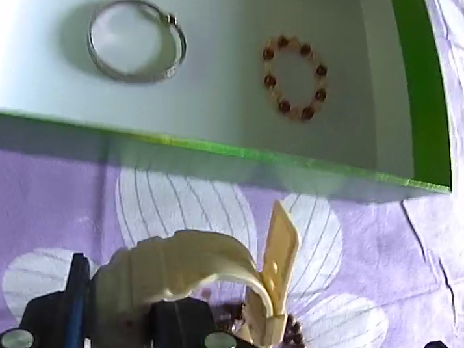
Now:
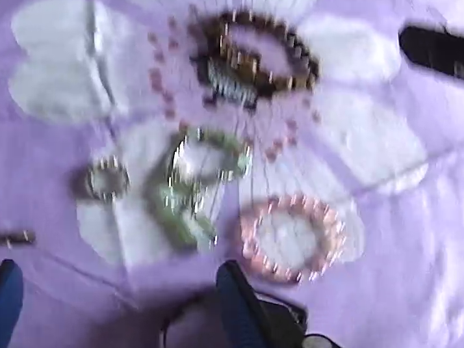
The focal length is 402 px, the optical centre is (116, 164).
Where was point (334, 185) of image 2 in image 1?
out of view
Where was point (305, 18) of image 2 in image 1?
[317, 296]
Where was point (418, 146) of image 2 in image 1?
out of view
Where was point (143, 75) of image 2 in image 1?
out of view
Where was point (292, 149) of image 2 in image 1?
out of view
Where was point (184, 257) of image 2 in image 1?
out of view
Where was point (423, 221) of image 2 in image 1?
out of view
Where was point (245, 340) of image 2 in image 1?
on the gripper
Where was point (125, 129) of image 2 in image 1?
out of view
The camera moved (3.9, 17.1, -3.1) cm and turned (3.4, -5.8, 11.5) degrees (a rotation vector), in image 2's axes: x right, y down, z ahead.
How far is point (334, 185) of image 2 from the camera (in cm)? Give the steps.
Same point in image 1: out of view, so can't triangulate
Estimated depth ≈ 21.0 cm
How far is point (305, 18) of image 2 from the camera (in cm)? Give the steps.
Same point in image 1: (317, 296)
Lens distortion: too large to triangulate
Estimated depth ≈ 23.8 cm
